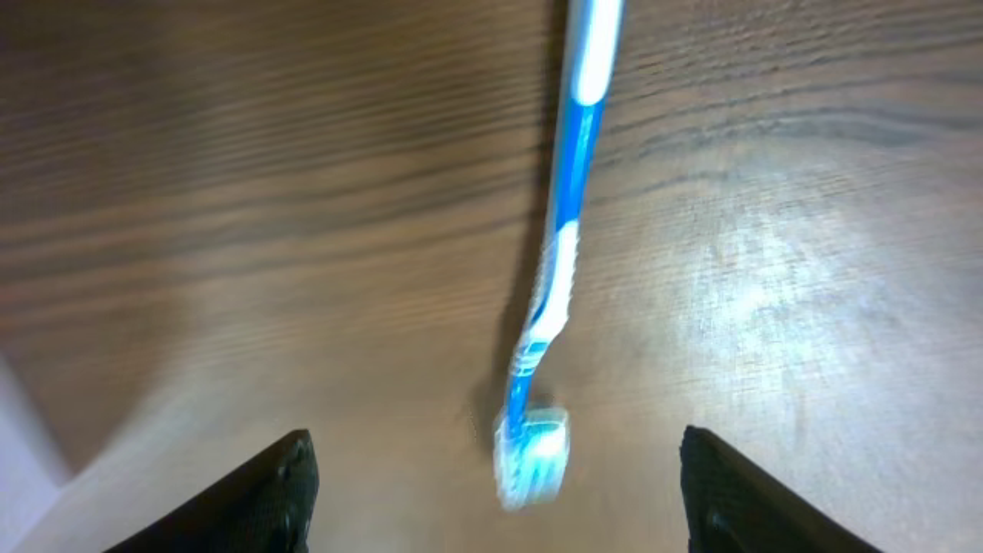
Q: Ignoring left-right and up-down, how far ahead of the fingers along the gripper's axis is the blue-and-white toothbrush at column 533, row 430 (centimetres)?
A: 7.3
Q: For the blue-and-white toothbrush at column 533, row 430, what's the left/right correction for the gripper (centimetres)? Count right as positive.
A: 1.7
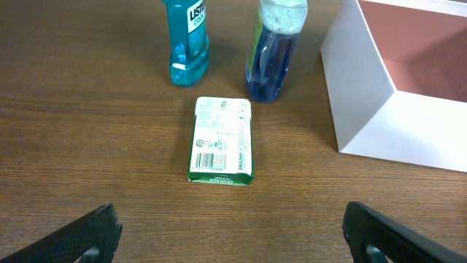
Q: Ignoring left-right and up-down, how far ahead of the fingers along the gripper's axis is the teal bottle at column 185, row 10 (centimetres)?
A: 17.3
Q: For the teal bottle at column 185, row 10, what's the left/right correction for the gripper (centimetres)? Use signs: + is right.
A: -4.5
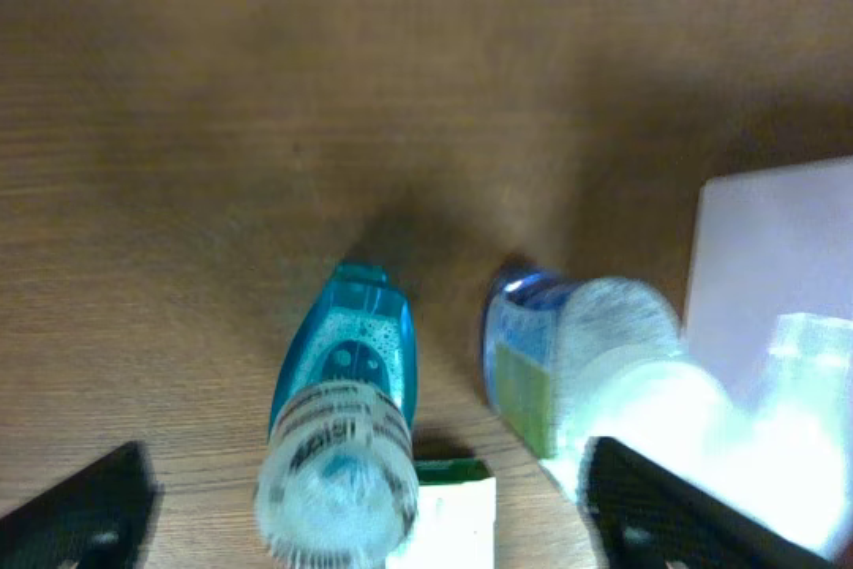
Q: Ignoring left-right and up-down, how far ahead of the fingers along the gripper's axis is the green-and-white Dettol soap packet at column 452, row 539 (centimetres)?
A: 10.0
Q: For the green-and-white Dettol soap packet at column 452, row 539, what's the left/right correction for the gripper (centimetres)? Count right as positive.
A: 3.8
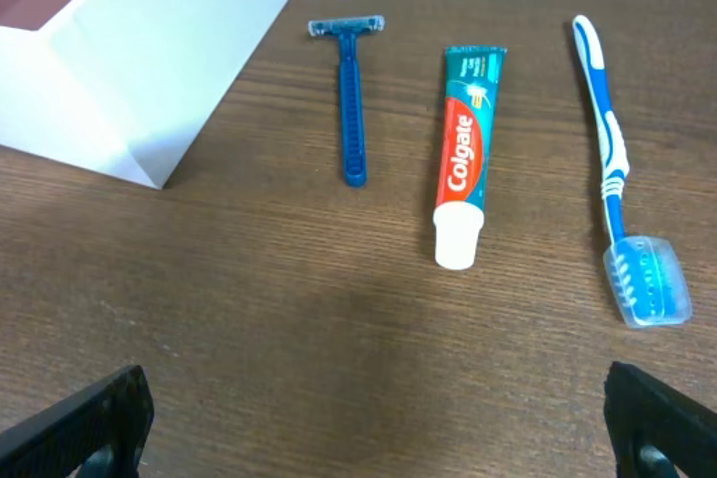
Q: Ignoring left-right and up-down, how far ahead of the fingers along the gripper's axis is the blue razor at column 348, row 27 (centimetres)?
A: 23.4
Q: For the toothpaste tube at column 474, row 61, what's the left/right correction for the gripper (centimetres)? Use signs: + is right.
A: 5.9
